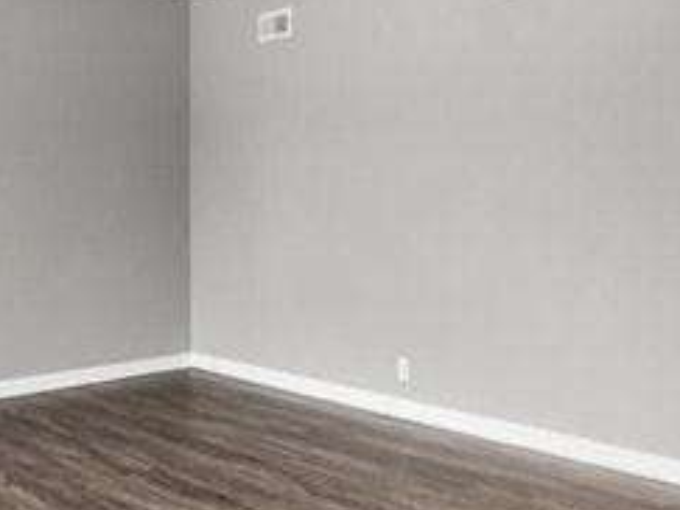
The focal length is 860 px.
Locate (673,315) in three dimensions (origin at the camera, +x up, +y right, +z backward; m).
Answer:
(-0.25, 1.42, -3.69)

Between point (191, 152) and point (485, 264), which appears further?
point (191, 152)

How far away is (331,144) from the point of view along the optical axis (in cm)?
522

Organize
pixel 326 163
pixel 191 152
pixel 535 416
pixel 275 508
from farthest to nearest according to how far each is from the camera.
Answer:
1. pixel 191 152
2. pixel 326 163
3. pixel 535 416
4. pixel 275 508

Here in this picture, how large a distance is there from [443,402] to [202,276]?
2.26m

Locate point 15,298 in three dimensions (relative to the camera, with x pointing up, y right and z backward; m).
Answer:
(-0.26, -2.02, -5.43)

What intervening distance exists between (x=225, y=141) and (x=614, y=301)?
3067 millimetres

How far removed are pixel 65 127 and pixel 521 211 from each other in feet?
10.0

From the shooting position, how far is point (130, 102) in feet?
19.4

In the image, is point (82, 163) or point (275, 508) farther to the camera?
point (82, 163)

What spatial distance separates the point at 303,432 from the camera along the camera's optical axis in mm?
4579

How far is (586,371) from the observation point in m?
4.01

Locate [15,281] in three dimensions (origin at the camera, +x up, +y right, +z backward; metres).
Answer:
(-0.15, -2.02, -5.41)

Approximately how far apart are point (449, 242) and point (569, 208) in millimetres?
754

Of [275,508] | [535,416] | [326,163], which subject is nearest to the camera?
[275,508]

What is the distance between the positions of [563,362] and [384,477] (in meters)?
1.01

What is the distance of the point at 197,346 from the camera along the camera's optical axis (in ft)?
20.6

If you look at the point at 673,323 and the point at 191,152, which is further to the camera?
the point at 191,152

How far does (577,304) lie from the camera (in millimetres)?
4028

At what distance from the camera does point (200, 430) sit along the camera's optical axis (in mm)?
4660

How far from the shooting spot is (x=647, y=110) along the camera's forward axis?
372 centimetres

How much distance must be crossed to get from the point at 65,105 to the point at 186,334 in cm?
183

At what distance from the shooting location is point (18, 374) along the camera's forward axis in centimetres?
546
